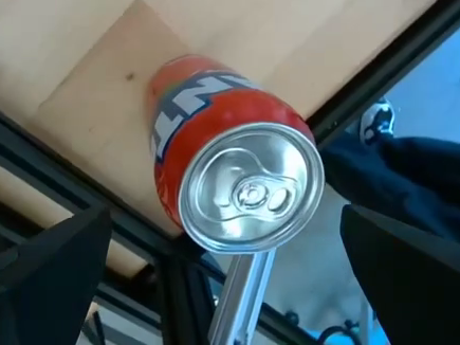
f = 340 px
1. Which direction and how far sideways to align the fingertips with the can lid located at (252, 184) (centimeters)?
right 1.1 centimeters
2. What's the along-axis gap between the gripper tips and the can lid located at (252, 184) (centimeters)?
1.5 centimeters
